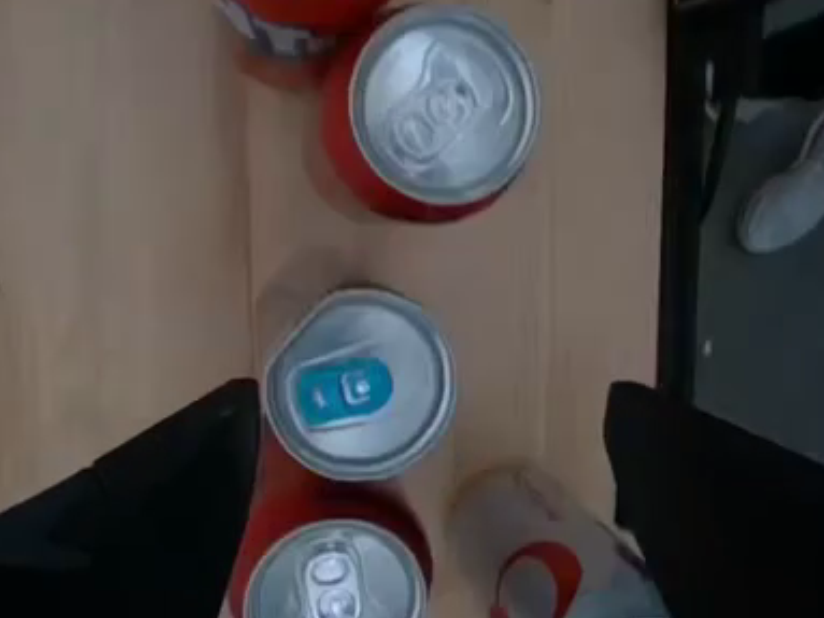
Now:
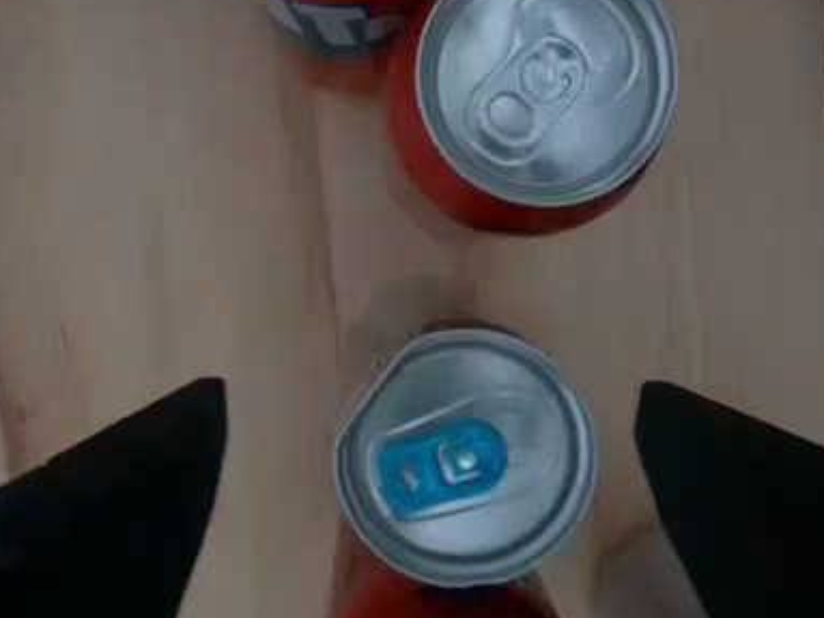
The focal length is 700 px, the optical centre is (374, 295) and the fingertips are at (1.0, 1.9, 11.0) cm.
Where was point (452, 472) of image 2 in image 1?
[351, 396]
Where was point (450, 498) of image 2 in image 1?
[348, 415]
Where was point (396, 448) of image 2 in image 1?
[311, 375]
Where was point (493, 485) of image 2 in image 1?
[380, 407]
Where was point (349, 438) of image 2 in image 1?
[276, 365]
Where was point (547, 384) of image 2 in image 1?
[426, 337]
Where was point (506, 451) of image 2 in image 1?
[392, 383]
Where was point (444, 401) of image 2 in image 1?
[349, 342]
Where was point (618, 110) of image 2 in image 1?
[495, 138]
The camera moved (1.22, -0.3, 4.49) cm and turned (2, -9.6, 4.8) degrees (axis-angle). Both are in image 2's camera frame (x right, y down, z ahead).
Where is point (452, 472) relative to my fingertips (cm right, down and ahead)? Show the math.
Match in image 1: (351, 396)
Lens distortion: small
Corrected for the turn = (351, 396) rotated by (-2, 9.6, -4.8) degrees = (479, 419)
Shift in y = 419 - 472 = -53 px
Pixels from centre = 419 - 295 = 124 px
Depth = (focal length · move down - pixels from centre · move ahead) / shift = (700 · (-0.3) - 124 · 4.49) / (-53) = (-210 - 556.76) / (-53) = -766.76 / (-53) = 14.5 cm
Right of the camera = (x - centre x) · depth / focal length = (452 - 374) · 14.5 / 700 = 1.6 cm
Down from the camera = (y - centre y) · depth / focal length = (472 - 295) · 14.5 / 700 = 3.7 cm
Offset = (right, down, depth) - fingertips = (1.6, 3.7, 14.5) - (1.0, 1.9, 11.0) = (0.6, 1.8, 3.5) cm
If I closed now, would that point be between the fingertips? no
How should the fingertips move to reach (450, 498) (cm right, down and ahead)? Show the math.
Match in image 1: (348, 415)
Lens distortion: small
Corrected for the turn = (348, 415) rotated by (-2, 9.6, -4.8) degrees = (477, 438)
Shift in y = 438 - 498 = -60 px
Pixels from centre = 438 - 295 = 143 px
Depth = (focal length · move down - pixels from centre · move ahead) / shift = (700 · (-0.3) - 143 · 4.49) / (-60) = (-210 - 642.07) / (-60) = -852.07 / (-60) = 14.2 cm
Right of the camera = (x - centre x) · depth / focal length = (450 - 374) · 14.2 / 700 = 1.5 cm
Down from the camera = (y - centre y) · depth / focal length = (498 - 295) · 14.2 / 700 = 4.1 cm
Offset = (right, down, depth) - fingertips = (1.5, 4.1, 14.2) - (1.0, 1.9, 11.0) = (0.5, 2.2, 3.2) cm
If I closed now, would that point be between the fingertips? no
